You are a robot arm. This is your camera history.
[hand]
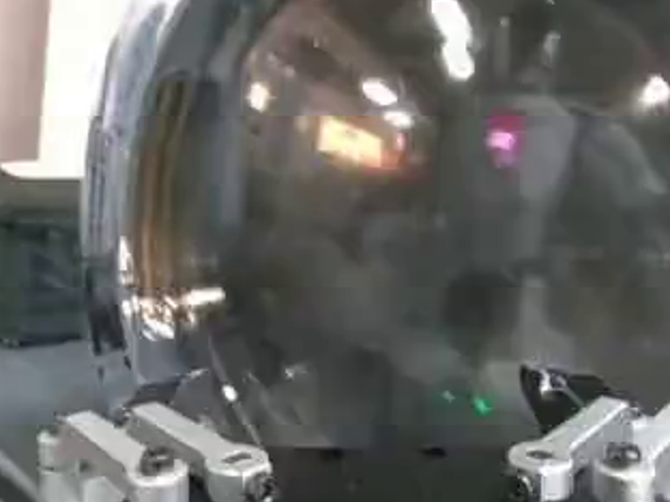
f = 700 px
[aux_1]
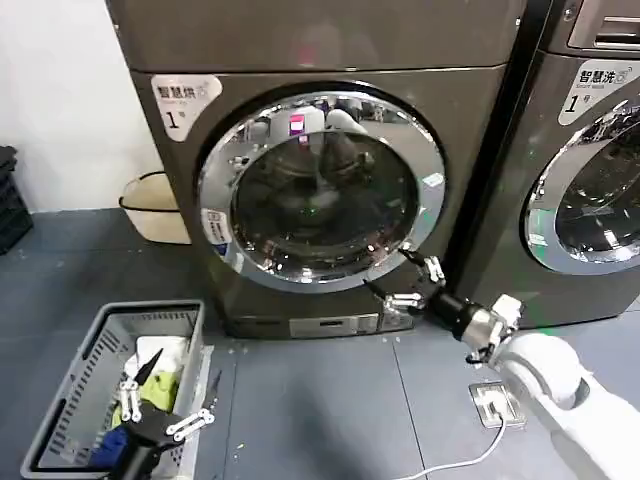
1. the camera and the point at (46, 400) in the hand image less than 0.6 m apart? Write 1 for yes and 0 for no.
0
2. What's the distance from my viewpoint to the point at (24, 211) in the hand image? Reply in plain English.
Close to 1.57 m.
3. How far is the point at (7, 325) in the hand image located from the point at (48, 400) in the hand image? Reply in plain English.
Around 0.31 m.
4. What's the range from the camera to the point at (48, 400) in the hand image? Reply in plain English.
Roughly 1.42 m.
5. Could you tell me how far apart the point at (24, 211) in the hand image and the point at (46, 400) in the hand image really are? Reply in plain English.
I'd say 0.44 m.
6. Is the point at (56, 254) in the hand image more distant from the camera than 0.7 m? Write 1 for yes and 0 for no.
1
